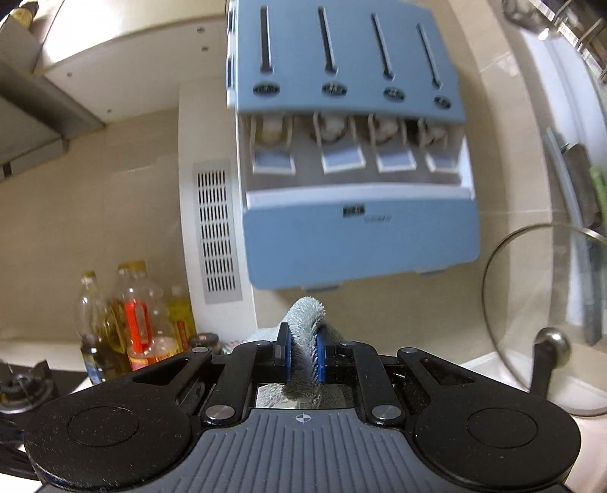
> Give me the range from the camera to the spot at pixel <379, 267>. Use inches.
12.1
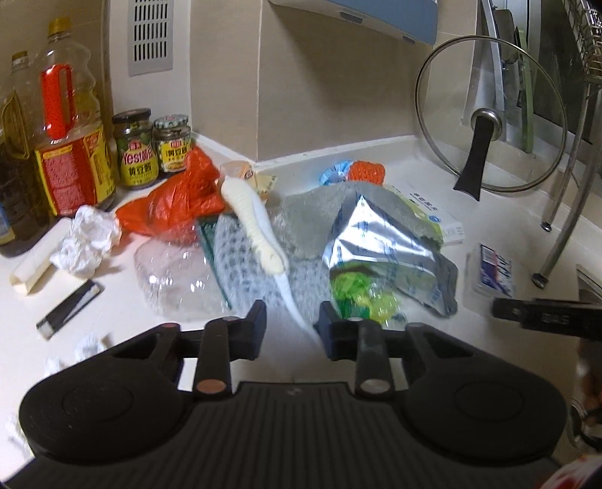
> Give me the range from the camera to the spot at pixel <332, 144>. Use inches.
16.5
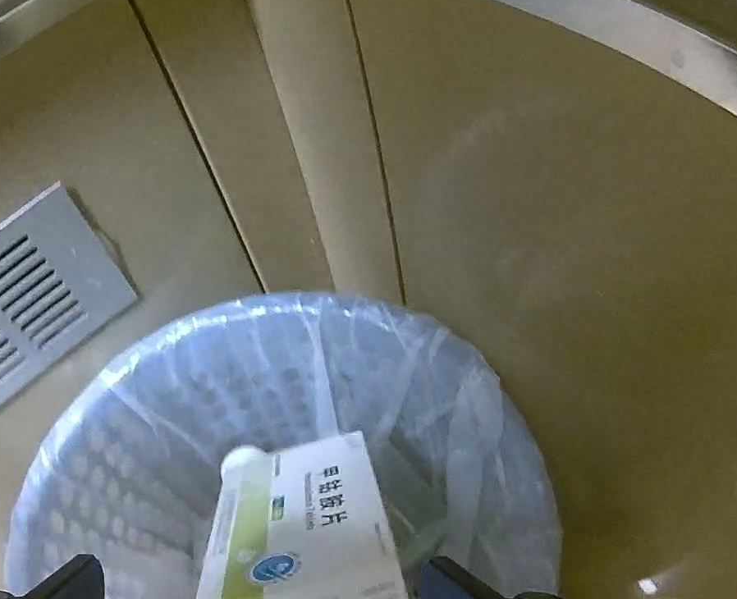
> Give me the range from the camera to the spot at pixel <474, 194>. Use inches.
8.0
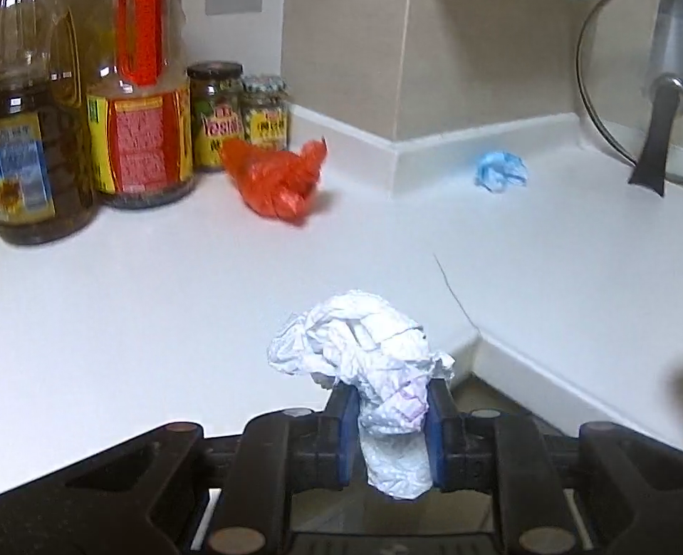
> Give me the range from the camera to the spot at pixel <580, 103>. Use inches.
31.1
